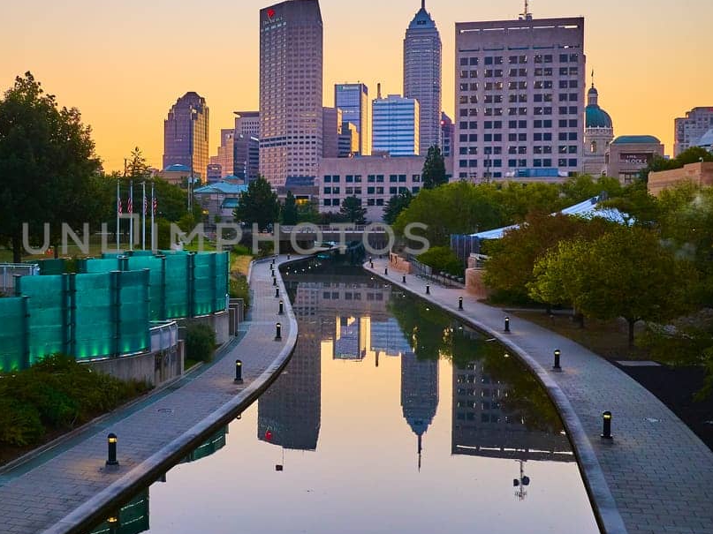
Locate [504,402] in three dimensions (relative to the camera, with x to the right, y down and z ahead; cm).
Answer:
(435, 406, 2824)

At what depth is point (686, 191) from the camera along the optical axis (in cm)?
4949

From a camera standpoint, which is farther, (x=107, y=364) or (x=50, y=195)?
(x=50, y=195)

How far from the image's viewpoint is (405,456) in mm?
21769

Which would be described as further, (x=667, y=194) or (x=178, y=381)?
(x=667, y=194)

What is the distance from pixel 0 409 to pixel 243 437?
656 cm

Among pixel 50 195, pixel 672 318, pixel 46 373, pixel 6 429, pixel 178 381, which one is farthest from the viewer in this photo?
pixel 50 195

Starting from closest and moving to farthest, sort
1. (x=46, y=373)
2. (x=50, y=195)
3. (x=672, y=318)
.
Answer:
(x=46, y=373) → (x=672, y=318) → (x=50, y=195)

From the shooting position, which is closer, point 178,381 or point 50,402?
point 50,402

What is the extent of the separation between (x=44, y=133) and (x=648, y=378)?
114ft

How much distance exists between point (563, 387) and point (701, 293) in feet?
26.7

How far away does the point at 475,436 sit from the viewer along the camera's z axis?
78.5 ft

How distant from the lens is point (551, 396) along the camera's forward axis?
1074 inches

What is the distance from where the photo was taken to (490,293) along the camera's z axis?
5654 cm

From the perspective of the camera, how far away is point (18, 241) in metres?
49.8

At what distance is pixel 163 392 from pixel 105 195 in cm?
3167

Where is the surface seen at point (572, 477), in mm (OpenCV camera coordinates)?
(4544, 4525, 20395)

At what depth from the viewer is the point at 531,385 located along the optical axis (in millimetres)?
30729

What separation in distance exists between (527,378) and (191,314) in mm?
12250

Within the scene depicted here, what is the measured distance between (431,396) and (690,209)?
16433 mm

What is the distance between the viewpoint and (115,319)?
2471 cm

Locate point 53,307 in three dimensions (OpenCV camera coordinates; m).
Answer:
(-7.96, 1.09, 22.83)

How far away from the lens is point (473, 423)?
25.4 metres
